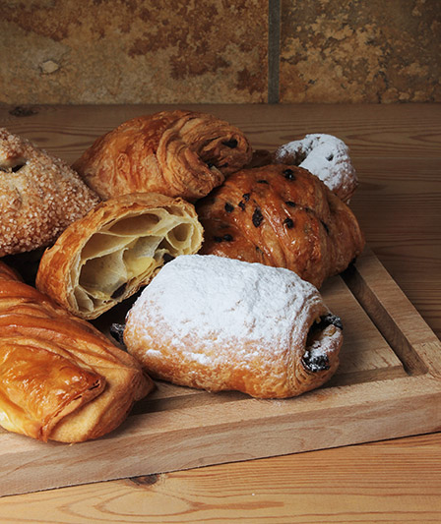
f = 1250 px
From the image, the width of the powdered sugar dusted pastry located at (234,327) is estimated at 6 centimetres.
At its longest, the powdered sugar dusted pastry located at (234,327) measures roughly 10 centimetres.
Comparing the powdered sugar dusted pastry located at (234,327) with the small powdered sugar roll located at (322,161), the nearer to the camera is the powdered sugar dusted pastry.
